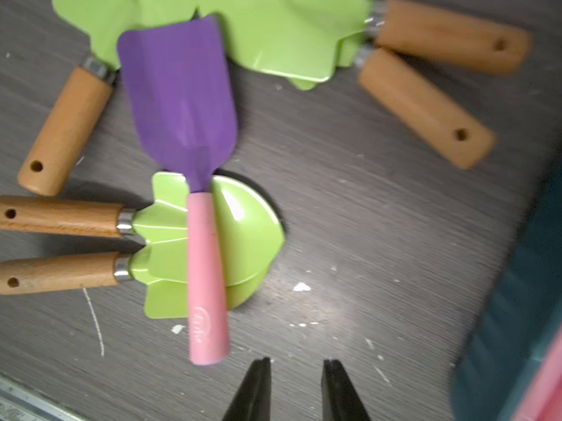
Lengthwise, the wooden handle @ x=425, y=109 comes in at around 7.8 cm.
